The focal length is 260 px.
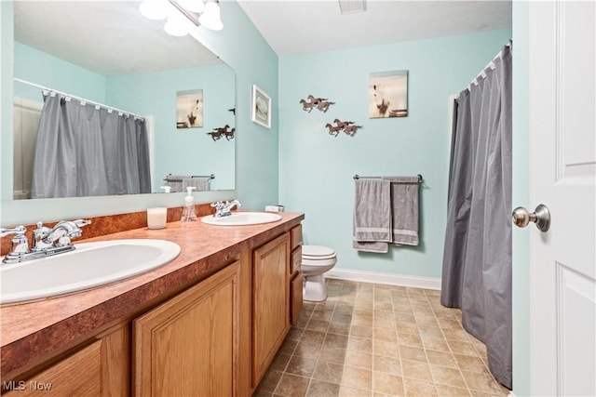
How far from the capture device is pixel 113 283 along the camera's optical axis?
1.75 feet

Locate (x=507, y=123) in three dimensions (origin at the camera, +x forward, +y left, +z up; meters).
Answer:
(1.33, -1.05, 0.38)

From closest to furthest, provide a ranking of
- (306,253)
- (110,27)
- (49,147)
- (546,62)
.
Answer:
(546,62)
(49,147)
(110,27)
(306,253)

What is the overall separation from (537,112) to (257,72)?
2159 mm

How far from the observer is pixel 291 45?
2613mm

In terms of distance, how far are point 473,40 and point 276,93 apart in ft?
6.19

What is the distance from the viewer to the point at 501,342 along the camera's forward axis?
52.1 inches

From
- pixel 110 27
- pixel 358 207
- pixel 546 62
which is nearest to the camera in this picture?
pixel 546 62

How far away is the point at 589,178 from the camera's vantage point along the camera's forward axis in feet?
1.63

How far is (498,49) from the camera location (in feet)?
7.62

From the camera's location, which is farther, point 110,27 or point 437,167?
point 437,167

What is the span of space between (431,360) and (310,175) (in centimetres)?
187

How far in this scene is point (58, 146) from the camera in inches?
34.6

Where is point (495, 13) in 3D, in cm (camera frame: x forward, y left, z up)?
(210, -157, 147)

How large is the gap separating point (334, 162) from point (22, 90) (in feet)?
7.50

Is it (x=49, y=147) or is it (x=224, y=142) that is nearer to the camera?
(x=49, y=147)

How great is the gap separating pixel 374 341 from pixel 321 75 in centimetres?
245

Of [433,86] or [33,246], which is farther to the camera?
[433,86]

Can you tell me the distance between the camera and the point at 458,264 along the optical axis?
207 centimetres

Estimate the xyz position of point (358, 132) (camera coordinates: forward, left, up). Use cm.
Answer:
(265, -61, 66)

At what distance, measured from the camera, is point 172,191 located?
1.40 metres

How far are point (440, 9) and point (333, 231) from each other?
6.84ft

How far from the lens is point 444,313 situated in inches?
79.8
